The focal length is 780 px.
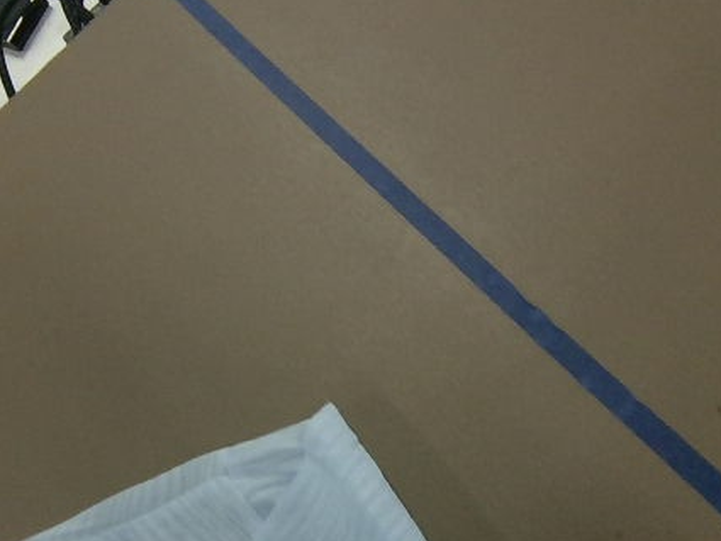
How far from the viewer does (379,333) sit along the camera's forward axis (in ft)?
1.014

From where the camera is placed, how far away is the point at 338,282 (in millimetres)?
322

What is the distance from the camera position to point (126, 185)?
1.225ft

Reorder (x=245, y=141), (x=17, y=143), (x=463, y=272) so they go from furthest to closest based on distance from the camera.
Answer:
(x=17, y=143) → (x=245, y=141) → (x=463, y=272)

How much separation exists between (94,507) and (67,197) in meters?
0.150

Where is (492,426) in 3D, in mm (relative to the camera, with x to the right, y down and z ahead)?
(48, 57, 283)

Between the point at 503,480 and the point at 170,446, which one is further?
the point at 170,446

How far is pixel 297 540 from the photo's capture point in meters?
0.285

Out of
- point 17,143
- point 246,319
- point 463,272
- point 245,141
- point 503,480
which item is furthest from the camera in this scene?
point 17,143

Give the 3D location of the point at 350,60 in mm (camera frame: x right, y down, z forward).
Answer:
(-5, -96, 361)

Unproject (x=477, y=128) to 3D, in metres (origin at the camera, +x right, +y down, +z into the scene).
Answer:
(0.049, -0.060, 0.330)

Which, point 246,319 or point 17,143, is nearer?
point 246,319

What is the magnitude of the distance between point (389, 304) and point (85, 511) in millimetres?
150

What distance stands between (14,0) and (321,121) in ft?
0.791

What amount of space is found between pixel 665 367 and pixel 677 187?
0.231 feet

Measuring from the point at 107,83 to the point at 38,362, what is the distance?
0.470 feet

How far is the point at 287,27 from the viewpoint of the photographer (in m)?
0.379

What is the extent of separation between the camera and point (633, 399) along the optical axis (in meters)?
0.273

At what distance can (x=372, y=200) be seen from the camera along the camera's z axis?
1.089 ft

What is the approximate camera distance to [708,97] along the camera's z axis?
1.000 ft

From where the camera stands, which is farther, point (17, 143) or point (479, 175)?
point (17, 143)

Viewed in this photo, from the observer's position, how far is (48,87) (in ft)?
1.346

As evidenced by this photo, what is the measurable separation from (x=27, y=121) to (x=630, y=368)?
1.034 ft
